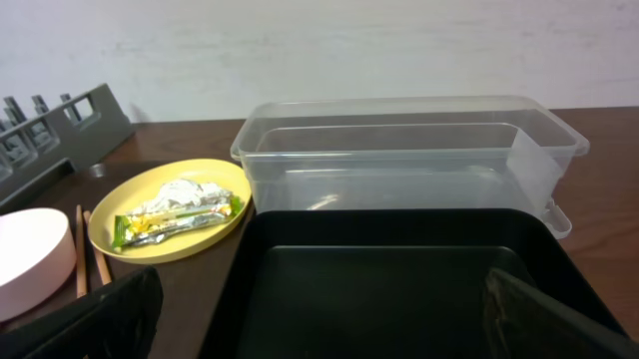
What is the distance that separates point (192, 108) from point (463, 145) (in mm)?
488

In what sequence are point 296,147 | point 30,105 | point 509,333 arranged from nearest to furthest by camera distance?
point 509,333 < point 296,147 < point 30,105

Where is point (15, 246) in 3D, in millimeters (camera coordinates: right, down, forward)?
(-314, 72, 335)

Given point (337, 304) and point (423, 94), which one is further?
point (423, 94)

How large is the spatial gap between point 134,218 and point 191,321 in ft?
0.509

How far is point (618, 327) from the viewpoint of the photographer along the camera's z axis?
0.198 metres

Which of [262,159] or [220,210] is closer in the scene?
[262,159]

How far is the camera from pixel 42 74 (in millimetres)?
615

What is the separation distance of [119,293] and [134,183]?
0.402 metres

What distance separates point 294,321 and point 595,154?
0.457 m

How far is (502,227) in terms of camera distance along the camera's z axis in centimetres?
29.7

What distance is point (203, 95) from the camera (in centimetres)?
60.9

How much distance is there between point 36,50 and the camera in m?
0.591

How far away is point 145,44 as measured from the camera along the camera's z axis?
22.35 inches

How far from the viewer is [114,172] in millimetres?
493

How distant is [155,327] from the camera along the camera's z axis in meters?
0.094

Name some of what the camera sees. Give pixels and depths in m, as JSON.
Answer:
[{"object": "white wall", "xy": [319, 45], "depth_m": 0.542}]

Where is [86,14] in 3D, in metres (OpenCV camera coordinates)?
(-0.395, -0.281, 0.550)
